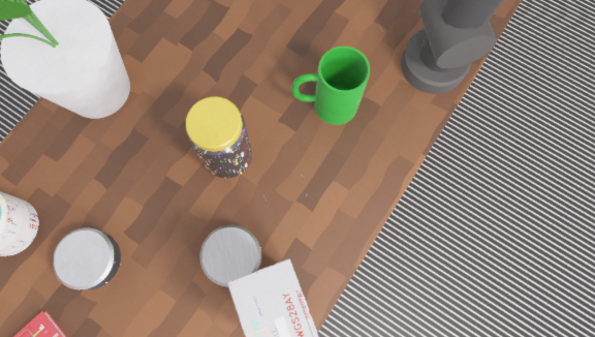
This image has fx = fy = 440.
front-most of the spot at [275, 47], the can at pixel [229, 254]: the can at pixel [229, 254]
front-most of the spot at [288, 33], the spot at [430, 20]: the spot at [430, 20]
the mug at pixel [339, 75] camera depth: 0.681 metres
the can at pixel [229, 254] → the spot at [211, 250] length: 0.027 metres
